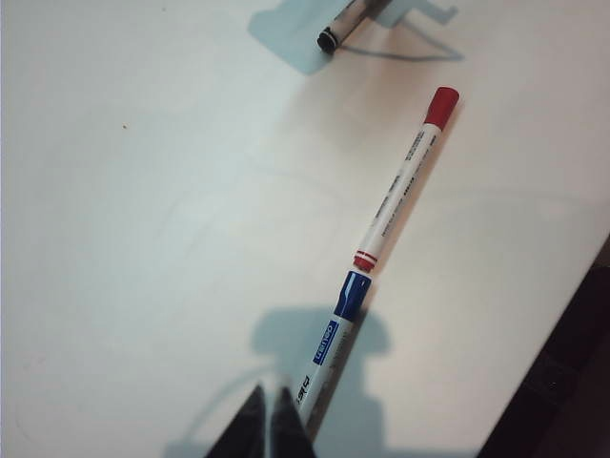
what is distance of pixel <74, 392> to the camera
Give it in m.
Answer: Estimated at 0.309 metres.
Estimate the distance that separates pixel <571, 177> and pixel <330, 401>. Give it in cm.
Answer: About 21.8 centimetres apart.
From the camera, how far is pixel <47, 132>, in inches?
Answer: Around 14.8 inches.
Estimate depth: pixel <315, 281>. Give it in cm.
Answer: 30.2 centimetres, roughly.
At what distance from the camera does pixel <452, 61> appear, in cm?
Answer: About 33.1 centimetres from the camera.
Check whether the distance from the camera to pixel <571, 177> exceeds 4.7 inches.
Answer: yes
